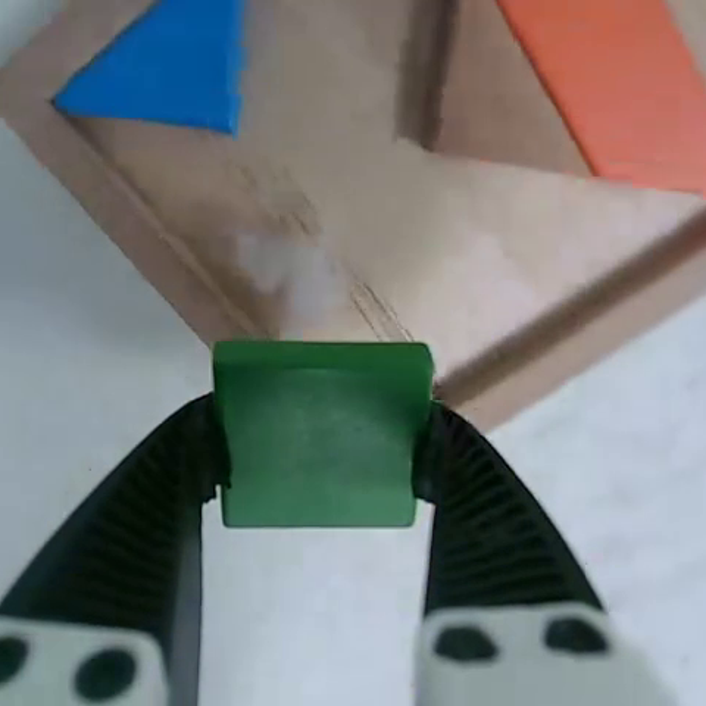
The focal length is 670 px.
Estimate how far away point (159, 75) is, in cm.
14.3
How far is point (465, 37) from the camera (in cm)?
14.3
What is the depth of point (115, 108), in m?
0.145
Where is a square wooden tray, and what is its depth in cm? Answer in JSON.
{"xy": [297, 252], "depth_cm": 16.0}
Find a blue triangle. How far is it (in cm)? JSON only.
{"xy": [165, 65], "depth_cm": 14.3}
